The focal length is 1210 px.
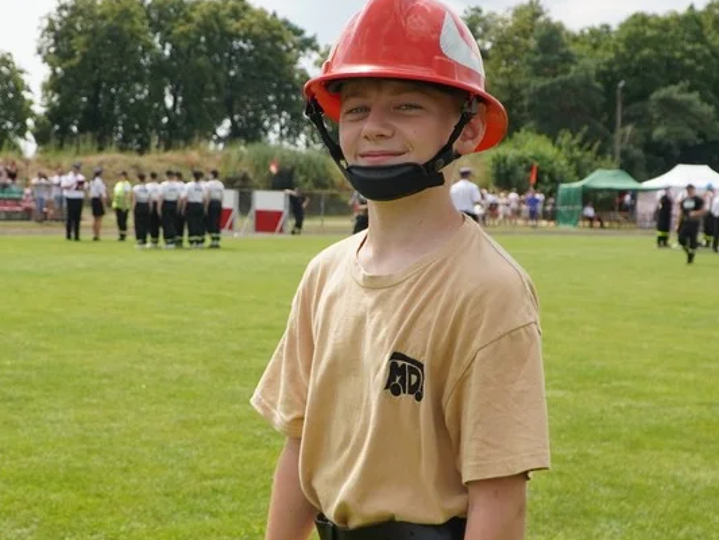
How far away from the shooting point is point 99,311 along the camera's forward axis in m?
13.7

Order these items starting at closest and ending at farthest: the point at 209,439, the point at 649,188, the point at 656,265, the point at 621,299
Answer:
the point at 209,439 → the point at 621,299 → the point at 656,265 → the point at 649,188

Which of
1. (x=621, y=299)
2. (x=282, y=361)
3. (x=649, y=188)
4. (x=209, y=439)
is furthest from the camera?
(x=649, y=188)

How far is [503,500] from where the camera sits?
1936 mm

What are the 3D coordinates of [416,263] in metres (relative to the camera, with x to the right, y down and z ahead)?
(0.09, -0.01, 2.04)

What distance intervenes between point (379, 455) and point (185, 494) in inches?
159

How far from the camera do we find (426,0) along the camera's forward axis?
2056mm

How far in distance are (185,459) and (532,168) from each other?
5783 centimetres

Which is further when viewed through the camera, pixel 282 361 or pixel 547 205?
pixel 547 205

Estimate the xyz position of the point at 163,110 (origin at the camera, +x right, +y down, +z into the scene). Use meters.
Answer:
(-12.85, -10.50, 78.71)

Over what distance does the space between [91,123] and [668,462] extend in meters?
72.6

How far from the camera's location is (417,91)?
2.05m

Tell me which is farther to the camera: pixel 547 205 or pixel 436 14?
pixel 547 205

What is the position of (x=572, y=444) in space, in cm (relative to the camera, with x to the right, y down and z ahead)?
(129, 106, 742)

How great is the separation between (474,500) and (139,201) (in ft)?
94.8

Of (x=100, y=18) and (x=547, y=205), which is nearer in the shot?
(x=547, y=205)

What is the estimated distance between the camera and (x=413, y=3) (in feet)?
6.70

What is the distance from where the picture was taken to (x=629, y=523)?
5.75m

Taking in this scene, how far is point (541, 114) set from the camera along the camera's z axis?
262ft

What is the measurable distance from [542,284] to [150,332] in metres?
9.74

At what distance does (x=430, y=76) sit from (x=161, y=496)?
4.29 meters

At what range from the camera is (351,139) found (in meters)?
2.09

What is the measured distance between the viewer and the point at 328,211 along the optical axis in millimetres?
52584
